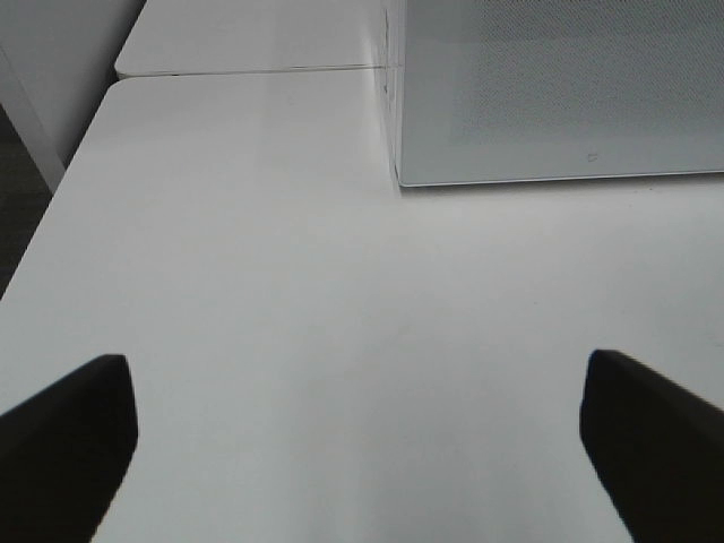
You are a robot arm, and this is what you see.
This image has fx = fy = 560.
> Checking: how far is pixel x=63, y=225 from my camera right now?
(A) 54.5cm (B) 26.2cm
A
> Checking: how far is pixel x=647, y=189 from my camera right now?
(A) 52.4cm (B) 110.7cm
A
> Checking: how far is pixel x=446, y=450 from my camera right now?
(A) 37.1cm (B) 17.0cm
A
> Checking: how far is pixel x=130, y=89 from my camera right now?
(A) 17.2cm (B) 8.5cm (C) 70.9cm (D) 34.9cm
C
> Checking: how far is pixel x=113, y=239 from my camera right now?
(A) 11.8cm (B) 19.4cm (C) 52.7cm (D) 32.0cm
C
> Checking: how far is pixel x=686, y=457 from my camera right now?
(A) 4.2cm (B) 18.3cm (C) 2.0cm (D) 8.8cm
D
